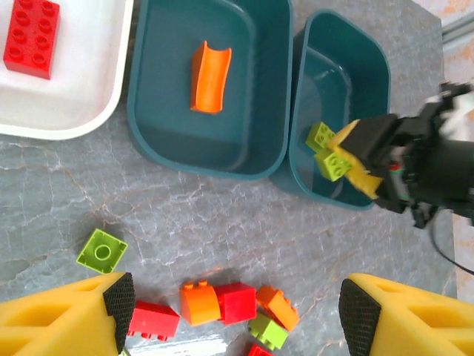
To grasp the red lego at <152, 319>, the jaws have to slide left.
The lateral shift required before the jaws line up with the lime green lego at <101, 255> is 4.7 inches to the left.
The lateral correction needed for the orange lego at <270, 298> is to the right.
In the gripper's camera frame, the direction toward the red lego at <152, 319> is down.
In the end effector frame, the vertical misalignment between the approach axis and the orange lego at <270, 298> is 7.5 inches down.
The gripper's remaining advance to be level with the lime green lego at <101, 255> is 5.1 inches.
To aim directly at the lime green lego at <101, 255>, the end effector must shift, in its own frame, down.
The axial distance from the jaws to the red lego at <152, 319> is 4.3 inches.
